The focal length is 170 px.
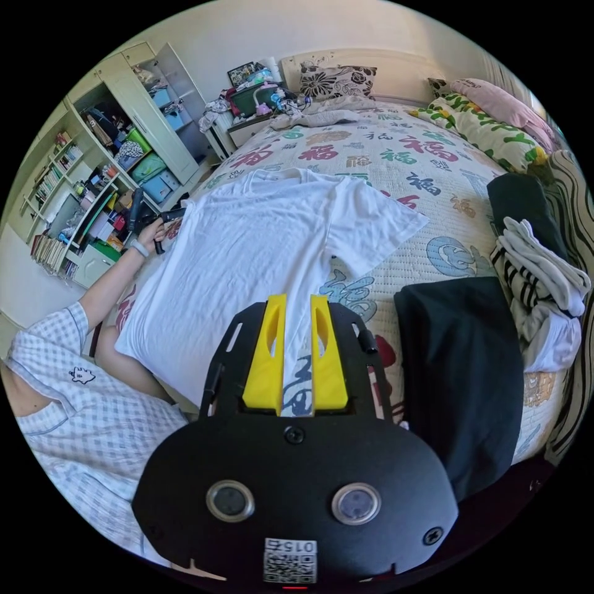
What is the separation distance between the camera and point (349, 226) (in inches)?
11.51

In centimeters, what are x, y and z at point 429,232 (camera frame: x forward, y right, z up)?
(24.1, 23.2, 11.9)

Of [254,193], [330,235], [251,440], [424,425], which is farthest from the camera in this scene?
[254,193]

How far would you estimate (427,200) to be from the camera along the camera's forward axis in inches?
10.49

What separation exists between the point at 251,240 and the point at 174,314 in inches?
9.52

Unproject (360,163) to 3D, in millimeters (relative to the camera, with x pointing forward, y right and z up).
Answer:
(367, 170, 372)

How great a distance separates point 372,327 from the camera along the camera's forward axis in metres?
0.220

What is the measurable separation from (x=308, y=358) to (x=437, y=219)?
345 millimetres

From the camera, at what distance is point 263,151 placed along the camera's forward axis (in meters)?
0.560

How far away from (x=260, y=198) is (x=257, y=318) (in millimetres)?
409

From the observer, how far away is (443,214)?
0.248 m

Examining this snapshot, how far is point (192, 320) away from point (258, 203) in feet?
1.026

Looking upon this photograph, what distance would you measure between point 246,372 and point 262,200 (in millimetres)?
429

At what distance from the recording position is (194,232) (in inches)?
16.89

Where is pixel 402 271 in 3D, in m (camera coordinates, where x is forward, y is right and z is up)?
(0.234, 0.159, 0.045)

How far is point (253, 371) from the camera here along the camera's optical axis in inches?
2.71

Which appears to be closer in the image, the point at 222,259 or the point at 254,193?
the point at 222,259

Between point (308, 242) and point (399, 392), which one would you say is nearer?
point (399, 392)

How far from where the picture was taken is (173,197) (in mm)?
1634

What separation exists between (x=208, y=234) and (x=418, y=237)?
47.2cm

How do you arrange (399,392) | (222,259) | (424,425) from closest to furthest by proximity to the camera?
(424,425) < (399,392) < (222,259)

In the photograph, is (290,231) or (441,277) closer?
(441,277)

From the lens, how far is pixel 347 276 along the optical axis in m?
0.260
